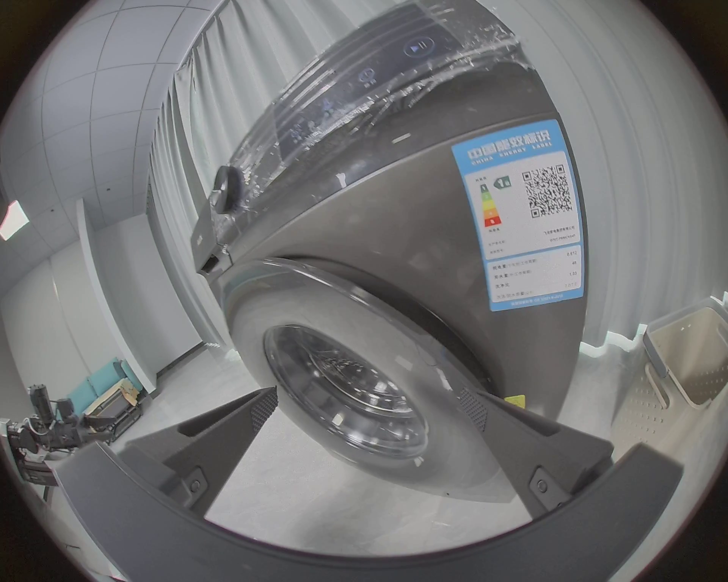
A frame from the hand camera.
quick check: the surface at (x=214, y=366) or the surface at (x=383, y=219) closer to cam?
Comparing the surface at (x=214, y=366) with the surface at (x=383, y=219), the nearer to the camera is the surface at (x=383, y=219).
quick check: the surface at (x=494, y=147) or the surface at (x=389, y=174) closer to cam?
Comparing the surface at (x=494, y=147) with the surface at (x=389, y=174), the nearer to the camera is the surface at (x=494, y=147).
quick check: the surface at (x=266, y=173) or the surface at (x=526, y=269) closer to cam?
Comparing the surface at (x=266, y=173) with the surface at (x=526, y=269), the nearer to the camera is the surface at (x=526, y=269).
